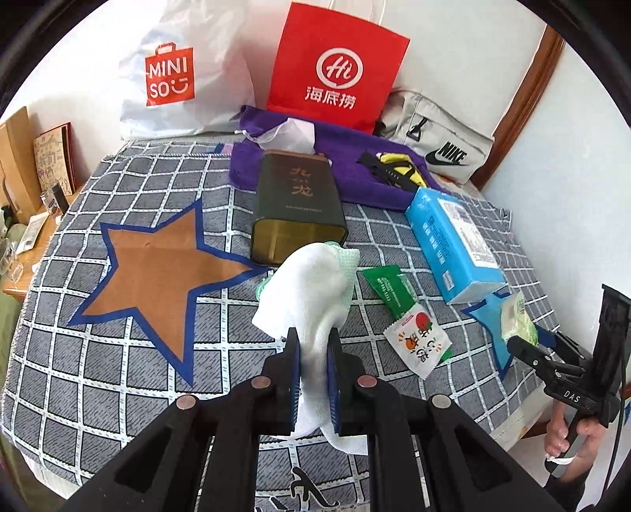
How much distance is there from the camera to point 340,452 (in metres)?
0.14

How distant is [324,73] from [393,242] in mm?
329

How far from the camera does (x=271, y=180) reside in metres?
0.21

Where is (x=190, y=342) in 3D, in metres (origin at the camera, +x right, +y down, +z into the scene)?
(-0.094, 0.054, 0.167)

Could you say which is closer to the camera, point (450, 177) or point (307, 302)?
point (307, 302)

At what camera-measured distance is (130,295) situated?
0.17 metres

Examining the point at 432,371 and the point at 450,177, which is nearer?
the point at 432,371

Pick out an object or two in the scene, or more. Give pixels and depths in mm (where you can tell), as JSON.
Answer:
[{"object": "dark green tin", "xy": [296, 205], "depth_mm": 195}, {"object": "white plastic bag", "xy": [177, 79]}, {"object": "green sachet", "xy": [390, 287], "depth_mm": 248}, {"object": "white sachet", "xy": [417, 338], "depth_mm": 210}, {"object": "green cuff", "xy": [349, 264]}, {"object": "red paper bag", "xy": [335, 66], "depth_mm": 313}]

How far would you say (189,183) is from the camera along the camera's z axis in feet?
0.88

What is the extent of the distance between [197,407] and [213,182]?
281 millimetres

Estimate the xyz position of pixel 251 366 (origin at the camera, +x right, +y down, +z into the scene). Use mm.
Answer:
(-46, 71, 170)

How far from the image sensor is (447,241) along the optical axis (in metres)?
0.26

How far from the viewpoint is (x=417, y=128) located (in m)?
0.43

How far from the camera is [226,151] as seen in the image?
326 millimetres

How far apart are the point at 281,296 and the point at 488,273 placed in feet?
0.84

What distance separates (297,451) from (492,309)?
316 mm

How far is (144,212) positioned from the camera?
22.3cm

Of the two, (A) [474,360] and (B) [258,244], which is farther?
(A) [474,360]
